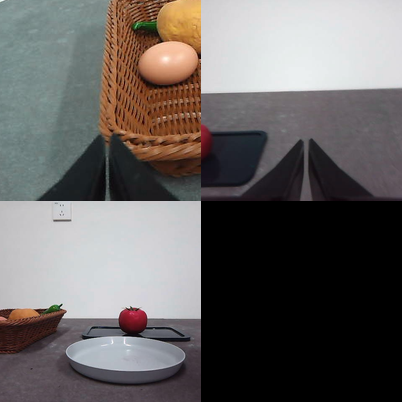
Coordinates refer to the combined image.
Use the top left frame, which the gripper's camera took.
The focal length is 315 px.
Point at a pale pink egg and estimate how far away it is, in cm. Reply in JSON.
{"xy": [168, 62], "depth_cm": 30.1}
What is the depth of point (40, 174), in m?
0.274
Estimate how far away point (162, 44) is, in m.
0.317
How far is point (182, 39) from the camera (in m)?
0.337
